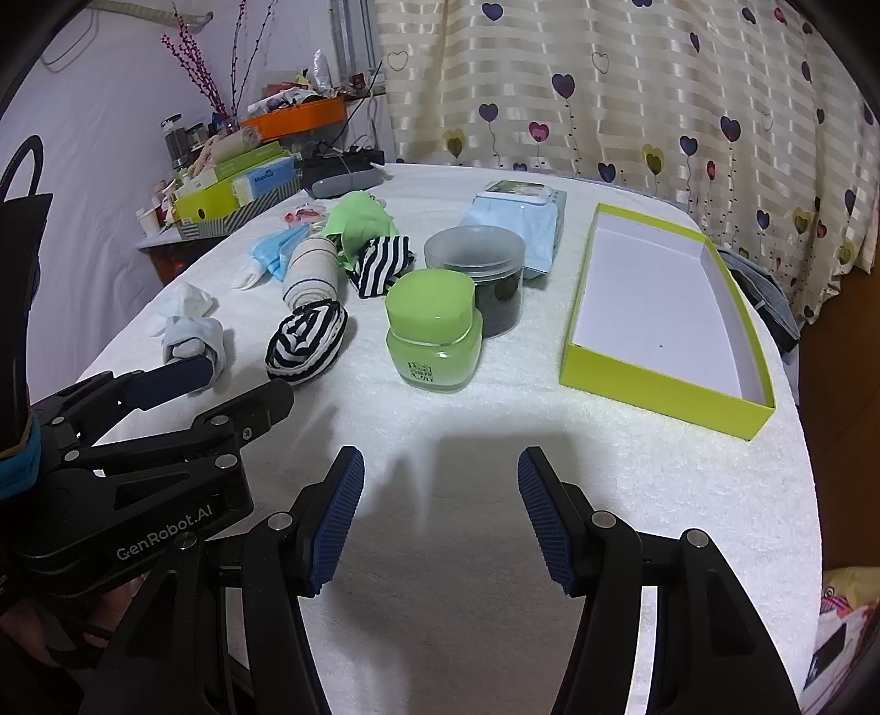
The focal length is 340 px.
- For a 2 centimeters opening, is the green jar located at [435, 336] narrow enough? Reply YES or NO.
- NO
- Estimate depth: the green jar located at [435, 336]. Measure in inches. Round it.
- It's about 7 inches away.
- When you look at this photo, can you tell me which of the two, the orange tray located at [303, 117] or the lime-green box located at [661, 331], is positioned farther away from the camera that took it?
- The orange tray is the more distant one.
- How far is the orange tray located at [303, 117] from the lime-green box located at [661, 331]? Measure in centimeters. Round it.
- That's roughly 90 centimeters.
